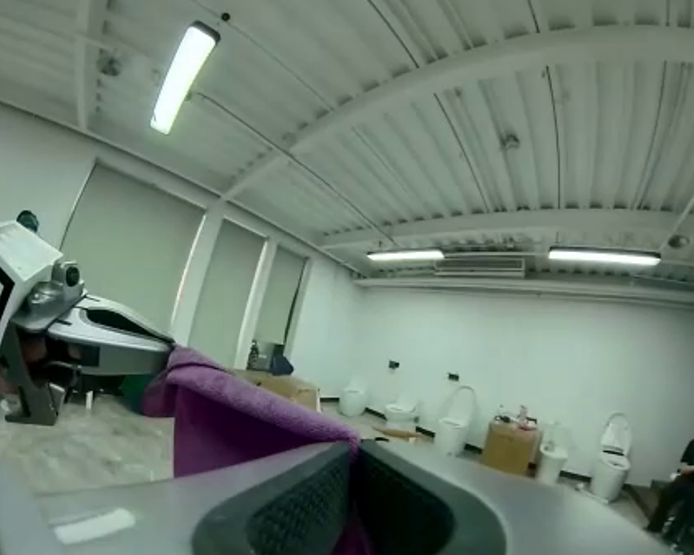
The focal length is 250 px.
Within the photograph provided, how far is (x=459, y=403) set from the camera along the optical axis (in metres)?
3.42

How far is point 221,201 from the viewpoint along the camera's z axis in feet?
11.38

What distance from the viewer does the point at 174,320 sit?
298.5 cm

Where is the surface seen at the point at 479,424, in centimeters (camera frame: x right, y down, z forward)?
(211.3, 227.3, 324.2)

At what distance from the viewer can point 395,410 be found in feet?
11.59

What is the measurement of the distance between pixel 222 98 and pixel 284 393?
3018 millimetres

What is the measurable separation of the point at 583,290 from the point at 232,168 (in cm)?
491.2

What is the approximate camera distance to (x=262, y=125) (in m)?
2.19

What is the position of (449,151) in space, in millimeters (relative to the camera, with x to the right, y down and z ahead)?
(883, -1126, 2049)

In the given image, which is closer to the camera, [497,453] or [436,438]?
[497,453]

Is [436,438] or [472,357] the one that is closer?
[436,438]

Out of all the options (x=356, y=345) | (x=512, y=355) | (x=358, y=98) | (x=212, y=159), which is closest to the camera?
(x=358, y=98)

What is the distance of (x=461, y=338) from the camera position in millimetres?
3954

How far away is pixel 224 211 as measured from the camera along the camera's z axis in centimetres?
350.9

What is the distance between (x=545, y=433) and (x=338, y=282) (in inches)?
174.19

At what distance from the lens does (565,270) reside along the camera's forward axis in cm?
324.7

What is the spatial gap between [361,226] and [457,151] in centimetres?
201.1

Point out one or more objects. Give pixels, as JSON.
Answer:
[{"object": "towel", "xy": [226, 416]}]
